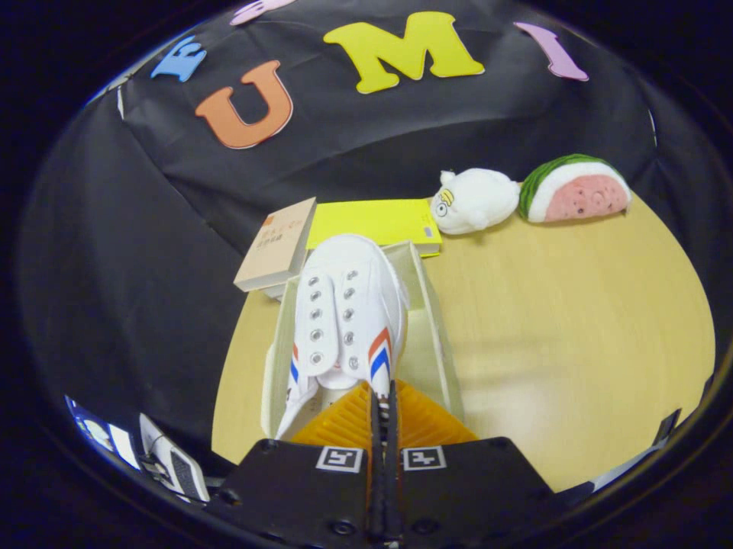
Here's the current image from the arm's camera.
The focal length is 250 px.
Operator: What is the distance between the camera and the light wooden table at (576,320), in centimetres? Reply in plain English.
Robot: Approximately 27 centimetres.
Operator: Looking at this photo, what's the depth of the spot at (483,277), in centimetres? Reply in plain English.
Robot: I'd say 41 centimetres.
Operator: The spot at (482,253) or the white canvas shoe at (341,320): which one is nearer the camera? Reply in plain English.
Robot: The closer one is the white canvas shoe at (341,320).
Operator: If I'm looking through this camera, how far away is the tan book at (276,244), in centimetres? Reply in plain English.
Robot: About 53 centimetres from the camera.
Operator: Could you check if the spot at (453,152) is closer to the camera than 20 centimetres? True or false?
Robot: false
Operator: whats closer to the camera the white plush animal at (473,200) or the bright yellow book at (378,221)
Reply in plain English.
Robot: The white plush animal is closer to the camera.
Operator: What's the spatial distance between the white canvas shoe at (341,320) and the white plush animal at (473,200), in centimetres? Reply in plain English.
Robot: Just about 40 centimetres.
Operator: Taking the spot at (482,251) as the closer one, how much farther is the spot at (221,264), in centimetres? Reply in plain English.
Robot: Looks like 41 centimetres.
